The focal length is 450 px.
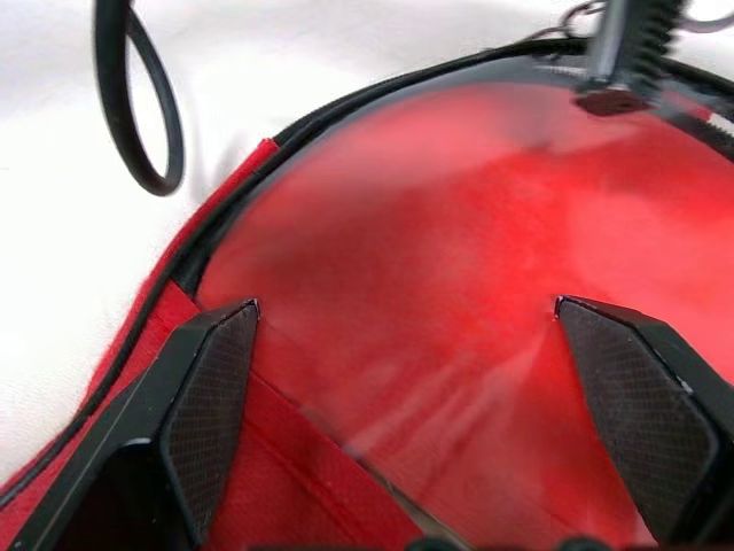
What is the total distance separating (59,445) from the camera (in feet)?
0.297

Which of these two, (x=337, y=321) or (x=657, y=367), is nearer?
(x=657, y=367)

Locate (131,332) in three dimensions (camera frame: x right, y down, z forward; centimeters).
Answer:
(-5.2, 1.3, 10.3)

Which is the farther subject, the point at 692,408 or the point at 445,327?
the point at 445,327

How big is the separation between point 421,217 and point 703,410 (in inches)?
2.81

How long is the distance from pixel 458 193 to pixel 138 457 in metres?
0.094

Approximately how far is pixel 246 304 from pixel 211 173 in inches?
2.46

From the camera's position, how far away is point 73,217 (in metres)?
0.131

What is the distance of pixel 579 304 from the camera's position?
3.65 inches

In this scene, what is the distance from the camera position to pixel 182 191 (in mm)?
134

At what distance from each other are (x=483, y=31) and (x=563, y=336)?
14.3 centimetres

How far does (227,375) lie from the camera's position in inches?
3.15

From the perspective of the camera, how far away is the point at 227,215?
0.113 meters

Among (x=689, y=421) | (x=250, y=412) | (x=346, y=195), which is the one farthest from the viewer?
(x=346, y=195)

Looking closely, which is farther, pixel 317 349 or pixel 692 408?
pixel 317 349

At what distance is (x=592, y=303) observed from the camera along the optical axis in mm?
92

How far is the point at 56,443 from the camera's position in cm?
9.1

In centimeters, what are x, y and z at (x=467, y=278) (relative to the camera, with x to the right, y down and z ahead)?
(2.6, 0.1, 10.8)

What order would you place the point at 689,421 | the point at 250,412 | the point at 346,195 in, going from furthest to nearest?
the point at 346,195 → the point at 250,412 → the point at 689,421

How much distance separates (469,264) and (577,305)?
2.6cm

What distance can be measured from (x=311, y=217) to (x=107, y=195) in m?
0.068

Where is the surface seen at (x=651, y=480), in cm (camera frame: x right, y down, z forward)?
(4.5, 3.2, 6.8)

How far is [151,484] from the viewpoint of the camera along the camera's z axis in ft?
0.196
